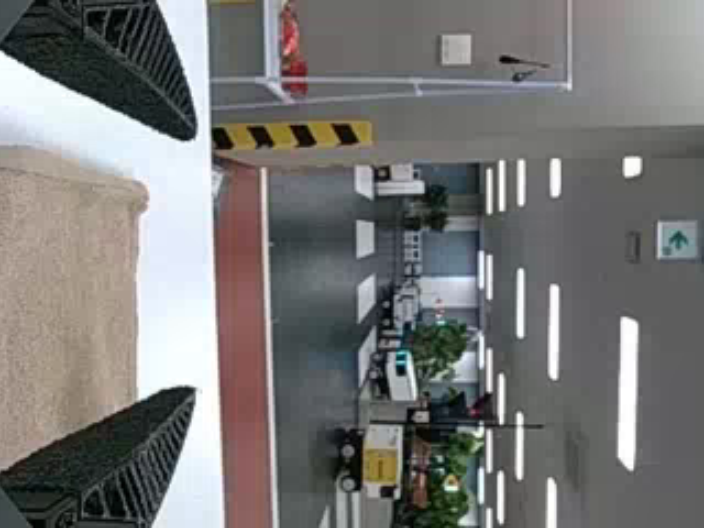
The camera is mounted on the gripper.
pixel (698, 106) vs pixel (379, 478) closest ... Pixel (698, 106).
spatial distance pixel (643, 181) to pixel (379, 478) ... 13.0 feet.
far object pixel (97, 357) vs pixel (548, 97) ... Pixel (548, 97).
